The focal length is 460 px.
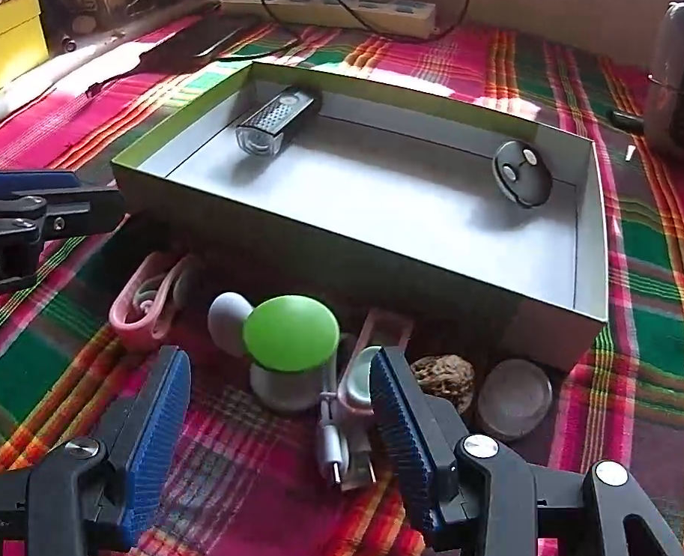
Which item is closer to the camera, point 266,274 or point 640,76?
point 266,274

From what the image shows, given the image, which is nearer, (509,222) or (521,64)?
(509,222)

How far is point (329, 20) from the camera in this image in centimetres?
45.8

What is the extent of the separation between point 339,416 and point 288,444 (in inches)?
0.89

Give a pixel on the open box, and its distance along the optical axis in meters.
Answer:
(589, 234), 0.213 meters

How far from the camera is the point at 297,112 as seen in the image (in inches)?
10.77

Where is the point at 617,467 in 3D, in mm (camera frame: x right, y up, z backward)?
(55, -37, -73)

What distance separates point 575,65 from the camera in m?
0.442

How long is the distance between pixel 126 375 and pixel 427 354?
0.406 ft

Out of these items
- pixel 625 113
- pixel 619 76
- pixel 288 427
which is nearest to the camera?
pixel 288 427

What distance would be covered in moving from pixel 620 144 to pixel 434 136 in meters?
0.175

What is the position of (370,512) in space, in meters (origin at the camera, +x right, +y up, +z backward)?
(0.012, -0.080, -0.143)

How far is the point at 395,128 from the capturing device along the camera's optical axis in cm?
29.6

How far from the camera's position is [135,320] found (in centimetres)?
18.3

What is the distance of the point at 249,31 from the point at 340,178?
0.998ft

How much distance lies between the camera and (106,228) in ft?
0.530

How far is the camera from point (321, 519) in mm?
141

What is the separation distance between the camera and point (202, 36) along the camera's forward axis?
40.8cm
